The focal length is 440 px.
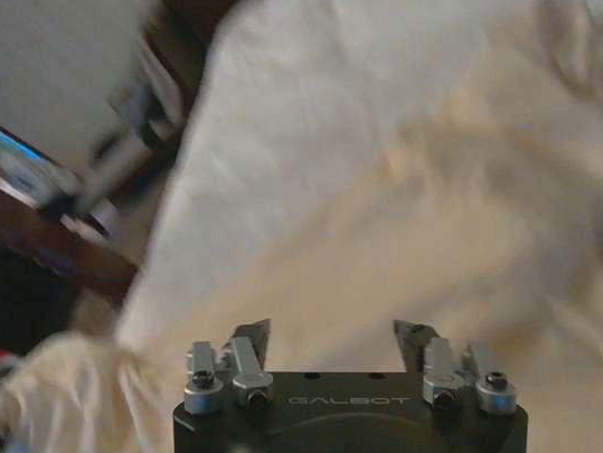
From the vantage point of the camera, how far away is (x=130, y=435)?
0.454 metres

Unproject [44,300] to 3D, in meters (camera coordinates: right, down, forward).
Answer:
(-2.032, 0.585, 3.485)

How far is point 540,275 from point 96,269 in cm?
89.2

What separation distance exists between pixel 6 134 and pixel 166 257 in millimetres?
4295

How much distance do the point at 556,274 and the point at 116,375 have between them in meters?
0.469

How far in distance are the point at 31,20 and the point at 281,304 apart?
4.047 meters

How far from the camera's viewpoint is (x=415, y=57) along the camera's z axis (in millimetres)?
579

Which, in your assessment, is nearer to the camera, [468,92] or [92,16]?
[468,92]

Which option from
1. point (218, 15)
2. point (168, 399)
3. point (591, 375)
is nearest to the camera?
point (591, 375)

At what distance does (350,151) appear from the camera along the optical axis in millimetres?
535

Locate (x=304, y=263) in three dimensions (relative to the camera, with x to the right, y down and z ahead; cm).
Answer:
(0.4, 3.5, 41.9)

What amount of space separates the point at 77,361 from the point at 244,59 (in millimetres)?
871

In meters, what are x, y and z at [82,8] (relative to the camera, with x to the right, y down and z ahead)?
(-1.674, -1.670, 3.393)

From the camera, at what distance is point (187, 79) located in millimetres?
3081

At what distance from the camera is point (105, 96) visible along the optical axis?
3874mm

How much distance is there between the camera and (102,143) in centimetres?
411.5

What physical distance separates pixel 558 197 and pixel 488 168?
4.8cm

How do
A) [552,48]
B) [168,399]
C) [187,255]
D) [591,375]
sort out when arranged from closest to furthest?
[591,375], [552,48], [168,399], [187,255]

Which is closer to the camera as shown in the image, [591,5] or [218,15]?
[591,5]

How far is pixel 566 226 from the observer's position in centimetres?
25.5

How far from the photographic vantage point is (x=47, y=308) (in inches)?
137.48

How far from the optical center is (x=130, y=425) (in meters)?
0.467

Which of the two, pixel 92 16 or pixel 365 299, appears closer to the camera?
pixel 365 299
